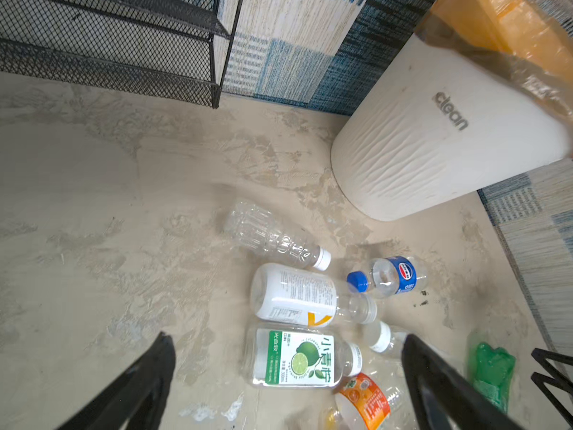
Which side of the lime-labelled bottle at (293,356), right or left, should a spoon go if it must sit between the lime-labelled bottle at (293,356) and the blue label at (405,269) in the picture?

right

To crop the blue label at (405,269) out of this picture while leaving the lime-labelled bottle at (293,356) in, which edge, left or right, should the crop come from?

right

